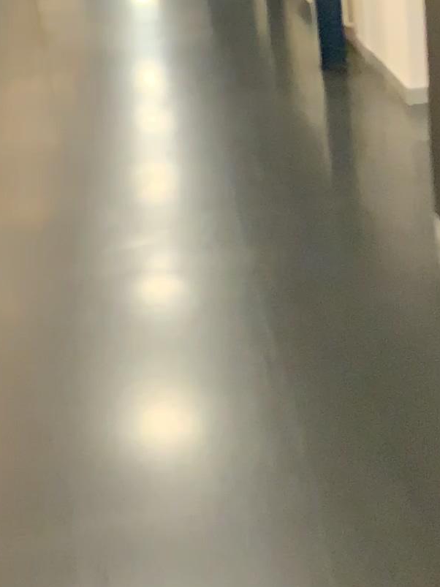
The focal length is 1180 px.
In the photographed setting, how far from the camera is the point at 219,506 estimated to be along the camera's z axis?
2579 millimetres

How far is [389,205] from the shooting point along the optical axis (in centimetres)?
424

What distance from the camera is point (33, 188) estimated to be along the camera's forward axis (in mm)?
5008

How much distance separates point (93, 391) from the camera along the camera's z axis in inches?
125

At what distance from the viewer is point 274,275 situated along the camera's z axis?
148 inches

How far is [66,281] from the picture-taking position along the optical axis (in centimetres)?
397

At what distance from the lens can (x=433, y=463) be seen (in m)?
2.62

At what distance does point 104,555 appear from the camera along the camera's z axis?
8.09 ft
